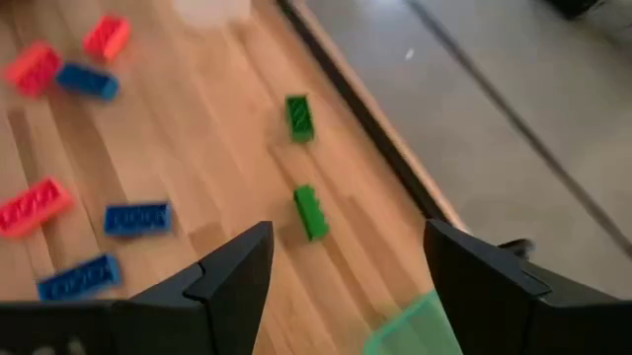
How do the small studded orange plastic brick @ (106, 38) and the green block @ (308, 203) compare, which is closer to the camera? Reply in plain English. Answer: In the comparison between the small studded orange plastic brick @ (106, 38) and the green block @ (308, 203), the closer to the camera is the green block.
Can you measure the blue block @ (93, 275) to the small studded orange plastic brick @ (106, 38)? Reply in plain English. Answer: The distance of the blue block @ (93, 275) from the small studded orange plastic brick @ (106, 38) is about 328 millimetres.
Compute the real length of the small studded orange plastic brick @ (106, 38). Reply in plain English. Answer: The longest visible dimension of the small studded orange plastic brick @ (106, 38) is 71 millimetres.
